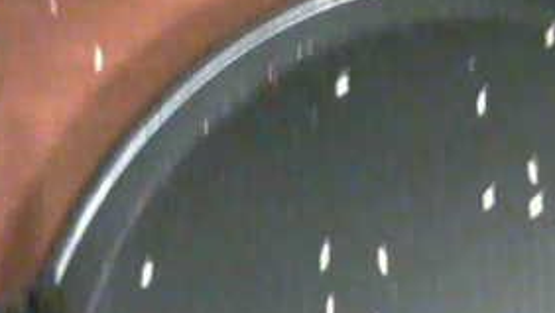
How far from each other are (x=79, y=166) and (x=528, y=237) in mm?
183

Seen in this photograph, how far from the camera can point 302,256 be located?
257 mm

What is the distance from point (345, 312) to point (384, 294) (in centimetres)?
1.7

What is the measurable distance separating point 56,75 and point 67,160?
0.036 m

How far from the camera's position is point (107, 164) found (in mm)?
255

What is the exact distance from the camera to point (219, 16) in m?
0.281

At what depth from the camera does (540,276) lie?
0.832ft

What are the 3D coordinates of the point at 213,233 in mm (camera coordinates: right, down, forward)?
(-23, 29, 259)

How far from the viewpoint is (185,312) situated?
254 millimetres

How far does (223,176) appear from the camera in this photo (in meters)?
0.263

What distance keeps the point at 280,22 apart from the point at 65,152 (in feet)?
0.325

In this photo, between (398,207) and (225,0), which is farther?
(225,0)

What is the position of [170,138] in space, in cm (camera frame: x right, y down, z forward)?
(-4.1, -0.8, 26.5)

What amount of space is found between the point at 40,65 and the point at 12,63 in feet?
0.036

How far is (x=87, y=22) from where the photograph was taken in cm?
28.1

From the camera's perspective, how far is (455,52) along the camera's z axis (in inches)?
10.68

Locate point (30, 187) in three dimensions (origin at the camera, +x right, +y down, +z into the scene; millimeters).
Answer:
(-94, 11, 268)

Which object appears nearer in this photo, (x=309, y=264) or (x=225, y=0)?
(x=309, y=264)

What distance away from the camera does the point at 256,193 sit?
26.2 centimetres

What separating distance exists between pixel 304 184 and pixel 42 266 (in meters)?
0.099
